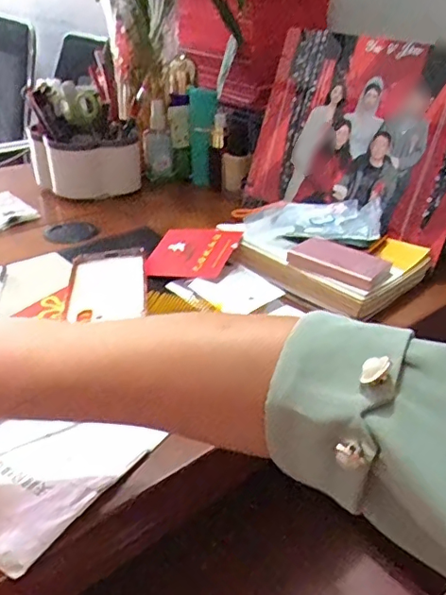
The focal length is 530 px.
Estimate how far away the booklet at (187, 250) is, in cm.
57.8
